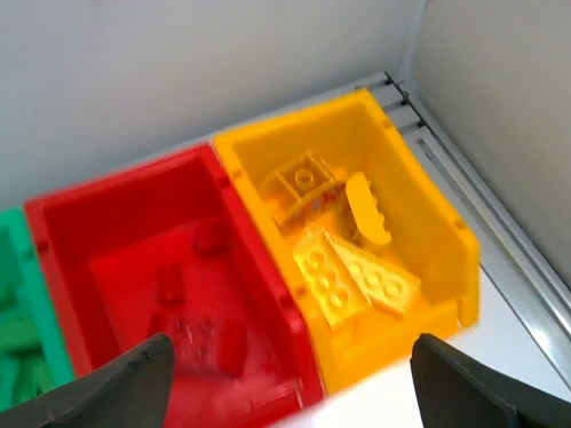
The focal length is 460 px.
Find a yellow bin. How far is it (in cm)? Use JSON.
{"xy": [324, 175], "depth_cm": 34.6}
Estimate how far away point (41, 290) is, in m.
0.254
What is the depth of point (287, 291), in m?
0.260
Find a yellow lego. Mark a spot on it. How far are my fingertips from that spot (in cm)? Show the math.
Where the fingertips would meet: at (290, 343), depth ≈ 14.9 cm
Yellow lego: at (373, 237), depth ≈ 33.8 cm
Ahead = object depth - fingertip depth = 33.8 - 14.9 = 18.9 cm
Right of the fingertips ≈ 5.9 cm
Down from the fingertips ≈ -4.9 cm
Straight-line distance = √(ahead² + right² + down²) = √(18.9² + 5.9² + (-4.9)²) = 20.4 cm
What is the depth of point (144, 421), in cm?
12.0
